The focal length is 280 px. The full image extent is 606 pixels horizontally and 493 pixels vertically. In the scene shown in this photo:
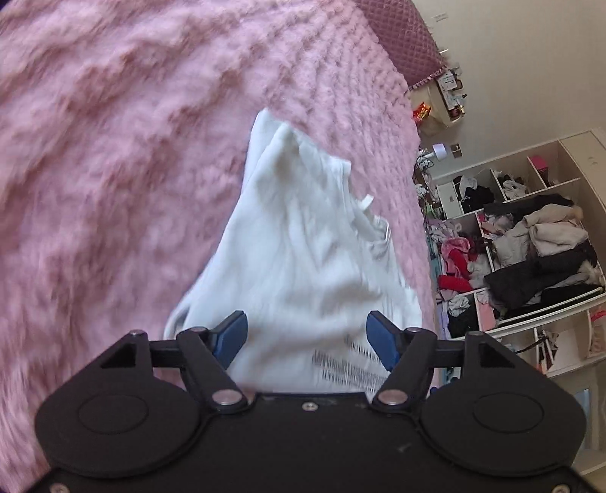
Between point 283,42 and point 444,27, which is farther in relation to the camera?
point 444,27

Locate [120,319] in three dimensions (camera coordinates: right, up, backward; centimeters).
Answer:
(-10.4, -4.1, -12.4)

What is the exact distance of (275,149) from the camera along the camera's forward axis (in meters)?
0.279

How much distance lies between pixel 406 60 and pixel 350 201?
5.153 feet

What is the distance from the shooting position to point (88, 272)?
113mm

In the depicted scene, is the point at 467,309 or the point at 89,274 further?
the point at 467,309

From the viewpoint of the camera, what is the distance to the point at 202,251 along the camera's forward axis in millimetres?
188

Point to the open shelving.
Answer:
(530,243)

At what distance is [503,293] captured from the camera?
1.637 metres

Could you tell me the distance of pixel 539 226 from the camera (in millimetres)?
1593

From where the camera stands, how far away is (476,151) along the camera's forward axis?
2150 mm

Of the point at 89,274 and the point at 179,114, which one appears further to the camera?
the point at 179,114

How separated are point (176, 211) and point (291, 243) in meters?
0.113

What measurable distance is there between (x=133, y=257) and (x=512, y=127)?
107.91 inches

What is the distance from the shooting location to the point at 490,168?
2.244 m

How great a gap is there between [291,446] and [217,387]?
0.086 feet

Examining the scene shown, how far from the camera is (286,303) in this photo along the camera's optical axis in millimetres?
227

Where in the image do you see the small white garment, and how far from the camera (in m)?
[303,258], 0.270 m

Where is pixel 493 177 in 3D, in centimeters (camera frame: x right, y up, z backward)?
(175.1, 64.7, -221.8)
